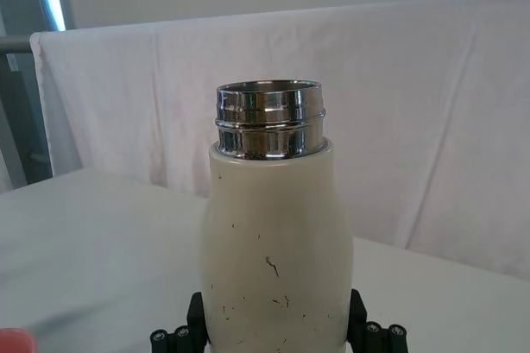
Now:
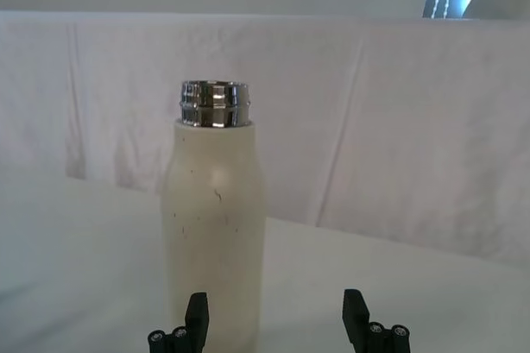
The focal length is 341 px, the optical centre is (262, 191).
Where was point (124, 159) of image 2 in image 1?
[202, 165]
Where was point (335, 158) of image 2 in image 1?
[434, 169]
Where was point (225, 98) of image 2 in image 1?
moved
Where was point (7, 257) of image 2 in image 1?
[87, 269]
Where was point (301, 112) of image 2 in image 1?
[392, 116]
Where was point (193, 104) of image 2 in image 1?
moved
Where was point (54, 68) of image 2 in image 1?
[139, 78]
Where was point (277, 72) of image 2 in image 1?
[364, 70]
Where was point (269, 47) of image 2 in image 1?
[355, 42]
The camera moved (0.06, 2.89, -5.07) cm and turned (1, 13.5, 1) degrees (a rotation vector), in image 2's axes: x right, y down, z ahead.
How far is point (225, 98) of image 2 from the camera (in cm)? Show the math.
Same point in image 1: it moved, so can't triangulate
Estimated depth: about 18.3 cm
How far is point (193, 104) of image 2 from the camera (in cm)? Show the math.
Same point in image 1: it moved, so can't triangulate
Estimated depth: about 18.4 cm
